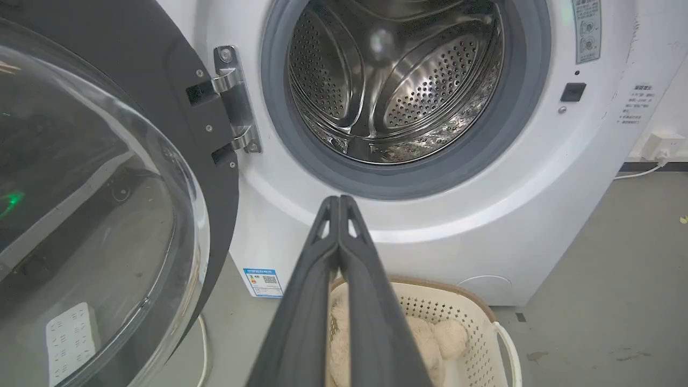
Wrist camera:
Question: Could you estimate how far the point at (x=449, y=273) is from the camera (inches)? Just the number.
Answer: 19.1

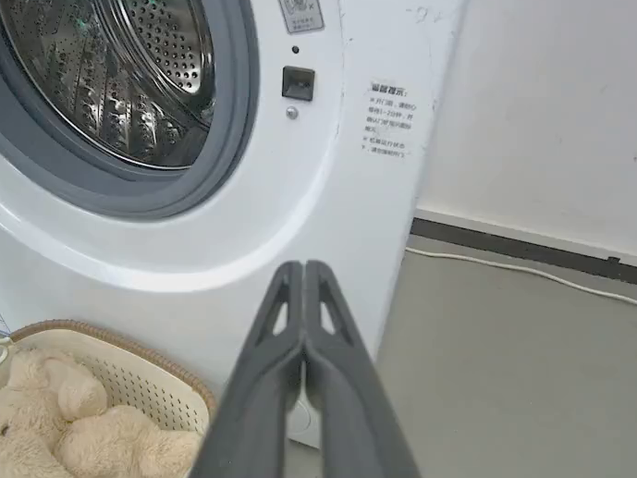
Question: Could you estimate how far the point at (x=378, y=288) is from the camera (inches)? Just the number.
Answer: 14.8

